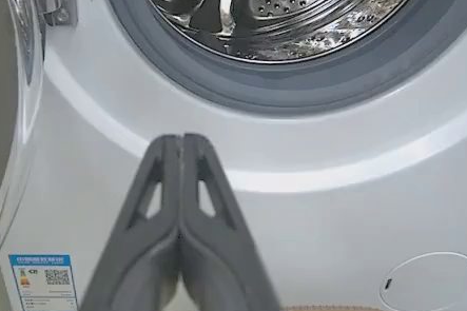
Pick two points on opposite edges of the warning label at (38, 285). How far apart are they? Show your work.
Real size ≈ 6.7 cm
Edges: (16, 285), (74, 285)
Apparent size = 74 − 16 = 58 px
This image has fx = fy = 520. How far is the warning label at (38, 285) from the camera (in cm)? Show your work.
Depth = focal length × real size ÷ apparent size = 520 × 6.7 ÷ 58 = 60.1 cm
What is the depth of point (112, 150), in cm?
48.4
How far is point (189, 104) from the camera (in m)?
0.481
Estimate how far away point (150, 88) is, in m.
0.471
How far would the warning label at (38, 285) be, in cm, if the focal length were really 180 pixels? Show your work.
Depth = focal length × real size ÷ apparent size = 180 × 6.7 ÷ 58 = 20.8 cm
